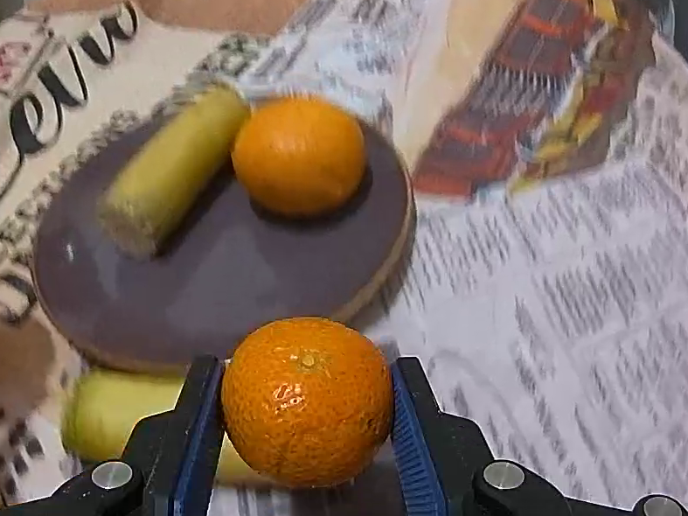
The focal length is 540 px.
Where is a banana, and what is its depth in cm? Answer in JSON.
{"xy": [178, 167], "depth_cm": 26.8}
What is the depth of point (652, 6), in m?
0.516
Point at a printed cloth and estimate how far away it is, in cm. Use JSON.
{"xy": [624, 276], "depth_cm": 21.7}
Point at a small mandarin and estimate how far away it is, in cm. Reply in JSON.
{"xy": [308, 407], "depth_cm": 10.0}
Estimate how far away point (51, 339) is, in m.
0.243
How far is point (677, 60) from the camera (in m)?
0.346
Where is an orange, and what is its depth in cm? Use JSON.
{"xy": [301, 156], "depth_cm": 24.4}
